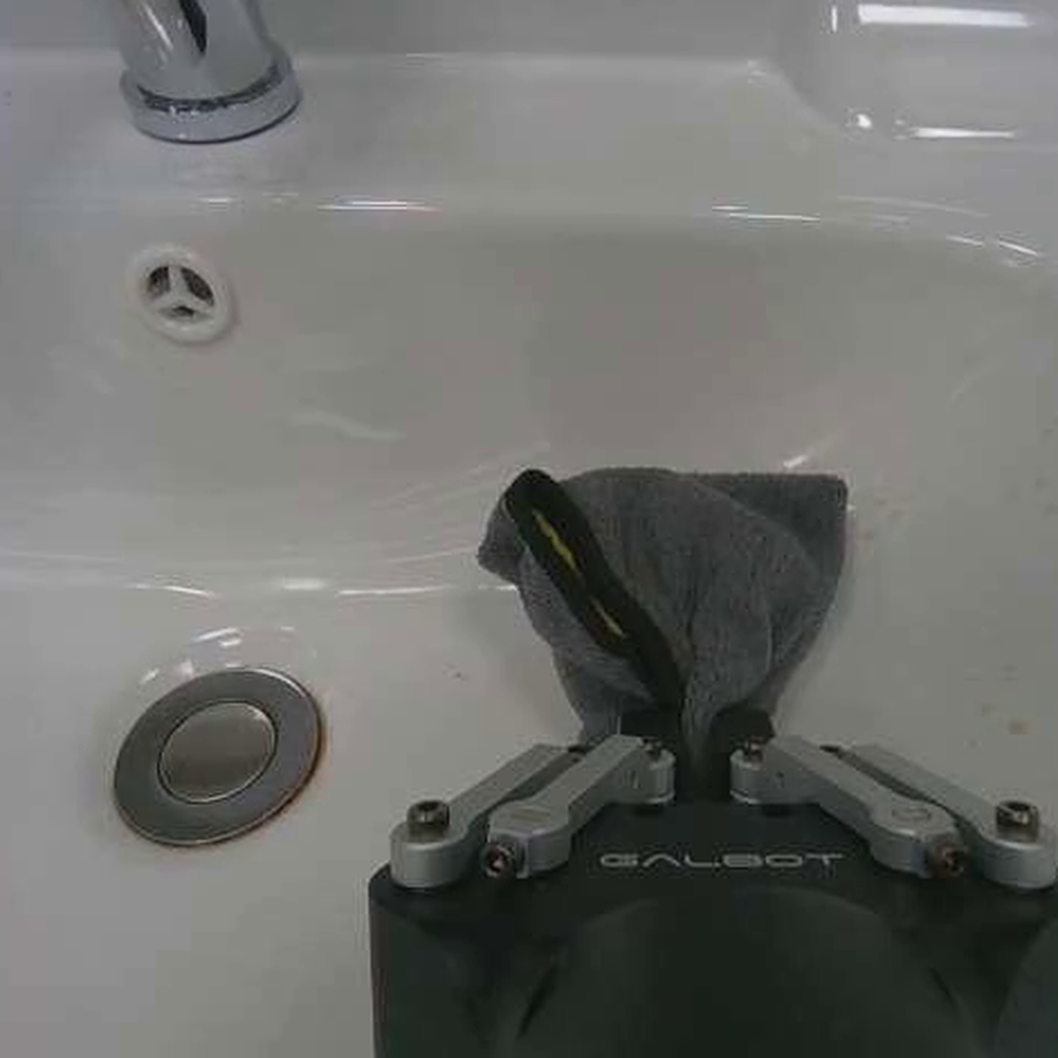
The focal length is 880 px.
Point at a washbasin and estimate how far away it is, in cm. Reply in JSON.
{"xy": [490, 266], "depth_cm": 24.8}
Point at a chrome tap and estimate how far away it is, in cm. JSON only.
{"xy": [205, 79], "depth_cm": 25.4}
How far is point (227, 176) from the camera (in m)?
0.249
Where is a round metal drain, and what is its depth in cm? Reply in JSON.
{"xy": [221, 753], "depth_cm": 26.5}
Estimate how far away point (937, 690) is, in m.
0.222
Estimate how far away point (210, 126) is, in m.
0.258
